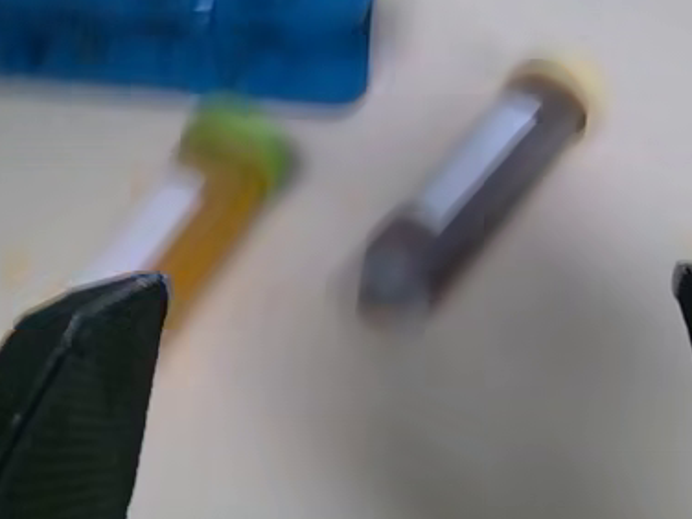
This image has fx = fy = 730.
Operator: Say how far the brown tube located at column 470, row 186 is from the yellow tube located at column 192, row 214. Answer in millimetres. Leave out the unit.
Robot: 84
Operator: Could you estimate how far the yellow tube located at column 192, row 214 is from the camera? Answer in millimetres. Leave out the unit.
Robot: 216
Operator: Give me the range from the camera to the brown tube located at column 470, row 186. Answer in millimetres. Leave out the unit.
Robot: 221
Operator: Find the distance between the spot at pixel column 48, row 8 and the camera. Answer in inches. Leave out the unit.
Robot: 9.1
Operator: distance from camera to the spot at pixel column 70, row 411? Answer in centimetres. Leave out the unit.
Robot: 6.8
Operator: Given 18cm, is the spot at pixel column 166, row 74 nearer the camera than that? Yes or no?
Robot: no
